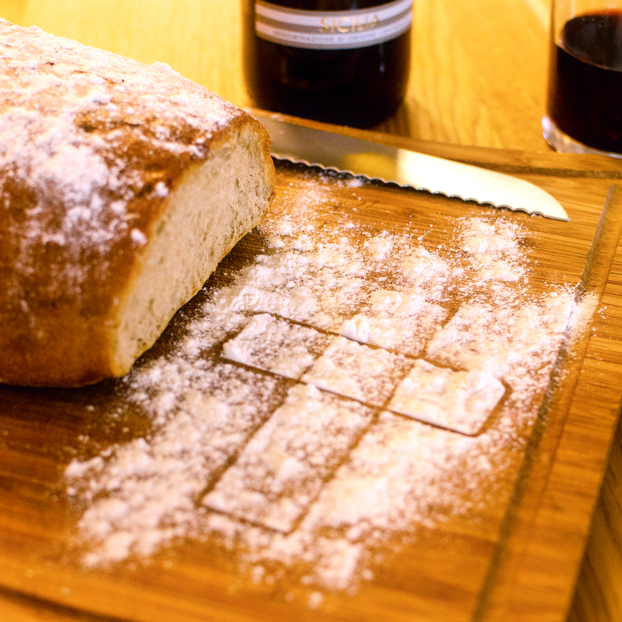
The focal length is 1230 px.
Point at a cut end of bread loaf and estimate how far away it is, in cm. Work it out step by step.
Pixel: (191, 241)
Endpoints: (111, 369), (260, 134)
Size in pixels = √((260 - 111)² + (369 - 134)²) = 278 px
Real size ≈ 10.8 cm
Depth = focal length × real size / size in pixels = 1230 × 10.8 / 278 = 47.8 cm
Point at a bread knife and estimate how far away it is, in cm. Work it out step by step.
Pixel: (408, 169)
Endpoints: (251, 113), (564, 211)
Size in pixels = √((564 - 251)² + (211 - 113)²) = 328 px
Real size ≈ 15.0 cm
Depth = focal length × real size / size in pixels = 1230 × 15.0 / 328 = 56.2 cm
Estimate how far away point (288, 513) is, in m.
0.417
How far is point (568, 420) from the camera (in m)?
0.445
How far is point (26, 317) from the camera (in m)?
0.445
